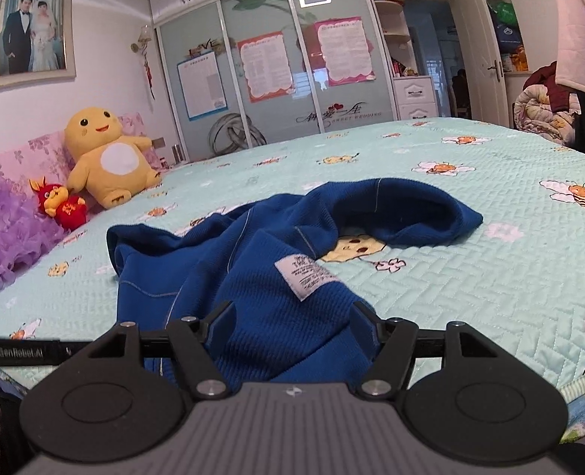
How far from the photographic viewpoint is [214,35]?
6.705 feet

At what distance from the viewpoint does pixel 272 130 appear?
244.4cm

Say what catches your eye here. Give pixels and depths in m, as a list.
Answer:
- white care label (308, 272): 0.209 m
- sweater (257, 257): 0.239 m
- wardrobe (276, 70): 2.187 m

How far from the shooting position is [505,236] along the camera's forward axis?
10.64 inches

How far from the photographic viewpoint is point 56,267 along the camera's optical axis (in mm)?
575

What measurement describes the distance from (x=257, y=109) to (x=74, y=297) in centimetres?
235.5

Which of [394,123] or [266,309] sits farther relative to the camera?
[394,123]

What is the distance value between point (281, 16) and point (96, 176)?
2061 millimetres

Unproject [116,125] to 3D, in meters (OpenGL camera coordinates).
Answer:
(-0.945, 0.603, -1.205)

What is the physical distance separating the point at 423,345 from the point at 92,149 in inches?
60.28

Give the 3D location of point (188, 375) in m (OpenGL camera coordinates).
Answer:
(-0.026, -0.034, -0.061)

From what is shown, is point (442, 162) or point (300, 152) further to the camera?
point (300, 152)

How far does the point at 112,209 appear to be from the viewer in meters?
1.10

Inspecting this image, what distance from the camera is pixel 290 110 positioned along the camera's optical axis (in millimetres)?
2347

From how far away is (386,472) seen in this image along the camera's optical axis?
1.32 inches

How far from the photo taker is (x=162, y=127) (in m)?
2.25

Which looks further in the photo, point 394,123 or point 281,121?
point 281,121

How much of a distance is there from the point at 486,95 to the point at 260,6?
7.849ft
